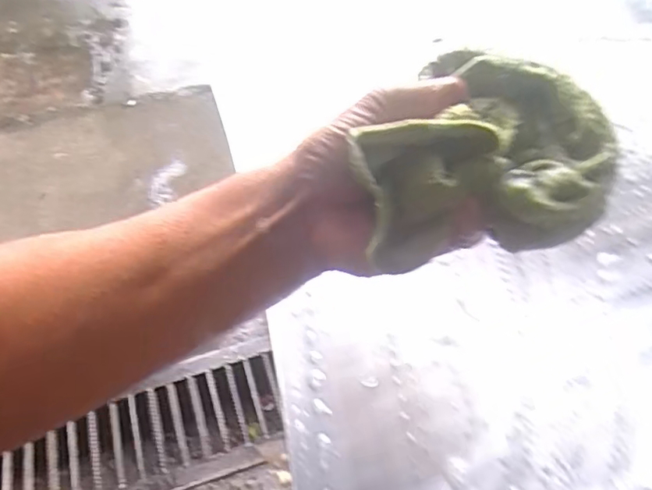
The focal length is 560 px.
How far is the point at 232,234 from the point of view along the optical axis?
274 millimetres

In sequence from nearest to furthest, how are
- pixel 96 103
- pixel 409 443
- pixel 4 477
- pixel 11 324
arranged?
pixel 11 324 < pixel 409 443 < pixel 4 477 < pixel 96 103

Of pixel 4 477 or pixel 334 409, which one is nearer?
pixel 334 409

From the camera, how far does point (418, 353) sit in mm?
375

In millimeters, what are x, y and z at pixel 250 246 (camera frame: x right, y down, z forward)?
(-37, 1, 274)

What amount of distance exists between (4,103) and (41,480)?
1566 millimetres

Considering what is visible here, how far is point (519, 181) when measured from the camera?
245 mm

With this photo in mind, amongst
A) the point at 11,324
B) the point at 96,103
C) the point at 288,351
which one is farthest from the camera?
the point at 96,103

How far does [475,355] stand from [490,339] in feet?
0.054

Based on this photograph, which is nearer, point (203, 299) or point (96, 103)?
point (203, 299)

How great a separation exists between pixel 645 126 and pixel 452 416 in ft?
1.806

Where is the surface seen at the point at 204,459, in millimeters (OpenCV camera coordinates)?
(-266, 469, 1237)

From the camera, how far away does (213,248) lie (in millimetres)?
273

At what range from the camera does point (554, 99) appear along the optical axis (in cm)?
25.1

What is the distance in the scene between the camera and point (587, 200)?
0.244 meters

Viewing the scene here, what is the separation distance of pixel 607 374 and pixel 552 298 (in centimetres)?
6.2

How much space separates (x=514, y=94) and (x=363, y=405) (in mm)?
206

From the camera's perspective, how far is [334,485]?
0.328m

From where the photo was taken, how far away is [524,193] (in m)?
0.241

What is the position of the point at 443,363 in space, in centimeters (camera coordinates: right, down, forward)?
(7.7, 7.9, 37.3)

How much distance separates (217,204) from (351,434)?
166 millimetres

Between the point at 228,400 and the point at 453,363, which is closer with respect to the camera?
the point at 453,363

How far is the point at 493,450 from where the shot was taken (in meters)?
0.337
